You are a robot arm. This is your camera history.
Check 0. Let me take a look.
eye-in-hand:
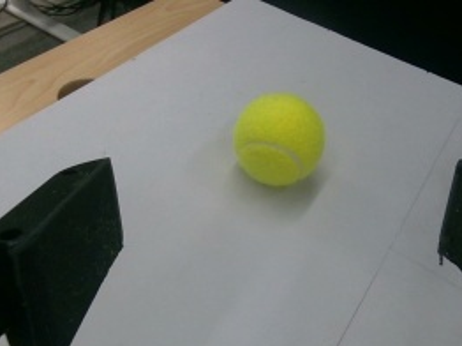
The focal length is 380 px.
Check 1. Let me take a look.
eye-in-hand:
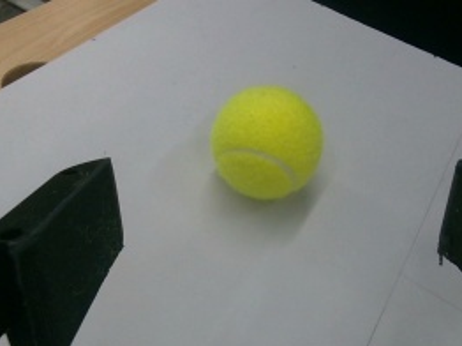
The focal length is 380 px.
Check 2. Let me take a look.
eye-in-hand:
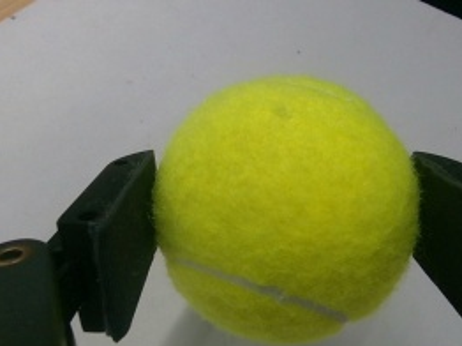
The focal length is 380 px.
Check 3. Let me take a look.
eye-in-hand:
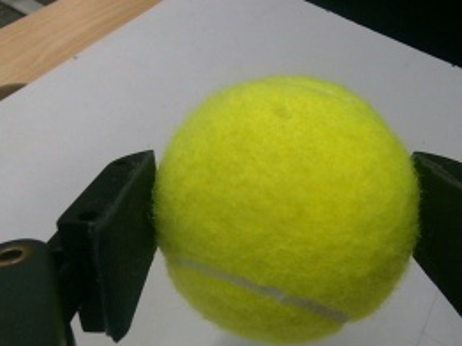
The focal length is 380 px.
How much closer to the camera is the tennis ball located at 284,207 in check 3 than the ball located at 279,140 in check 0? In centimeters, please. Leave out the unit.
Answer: 16.8
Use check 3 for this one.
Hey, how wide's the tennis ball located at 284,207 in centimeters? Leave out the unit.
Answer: 6.7
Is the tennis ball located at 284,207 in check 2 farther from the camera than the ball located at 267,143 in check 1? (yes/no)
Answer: no
